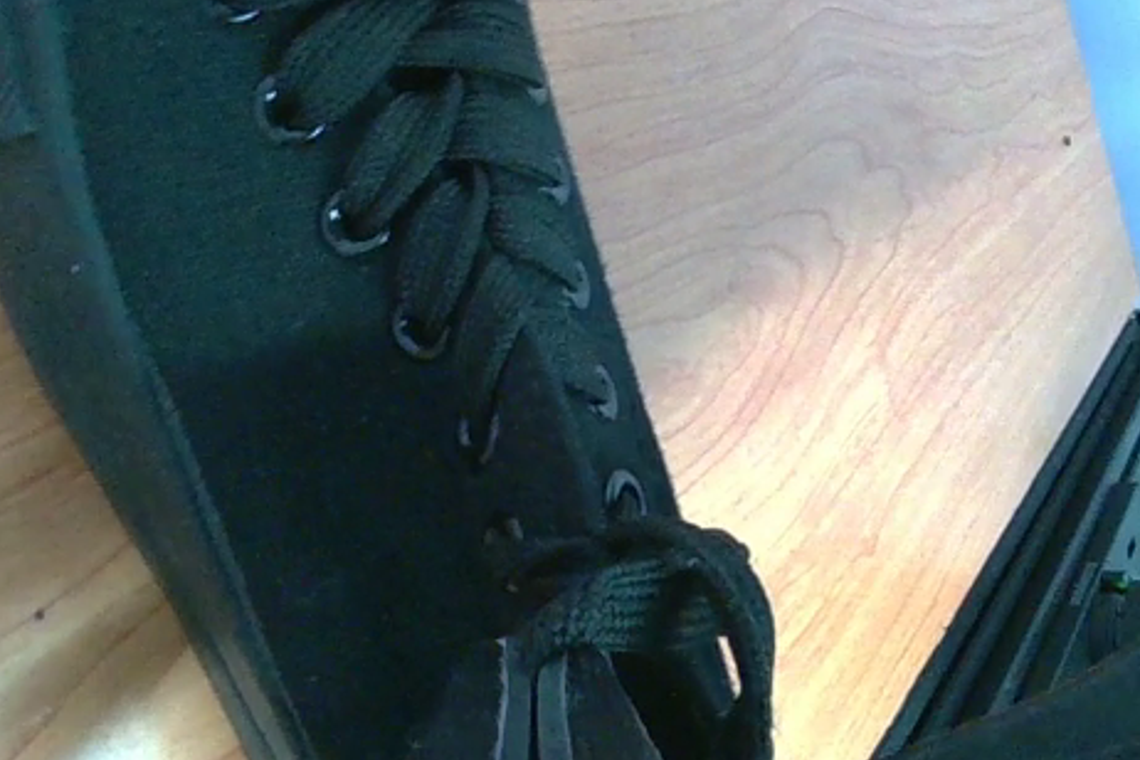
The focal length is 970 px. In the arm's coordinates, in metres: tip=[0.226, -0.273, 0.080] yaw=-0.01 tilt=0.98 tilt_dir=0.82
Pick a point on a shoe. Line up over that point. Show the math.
Shoe: pixel (255, 146)
Spot straight below the gripper: (306, 674)
Offset right in the image: about -0.017 m
Offset up in the image: about 0.066 m
Image right, in the arm's axes = (cos(yaw), sin(yaw)) = (cos(-0.01), sin(-0.01)) = (1.000, -0.010)
Image up, in the arm's axes = (-sin(yaw), cos(yaw)) = (0.010, 1.000)
Move = offset right * image right + offset up * image up = -0.017 * (1.000, -0.010) + 0.066 * (0.010, 1.000) = (-0.016, 0.066) m
Goal = tip + move = (0.226, -0.273) + (-0.016, 0.066) = (0.210, -0.207) m
Distance to move = sqrt((-0.016)^2 + 0.066^2) = 0.068 m
Lined up to begin with (within 0.02 m)? 0.068 >= 0.02, so no
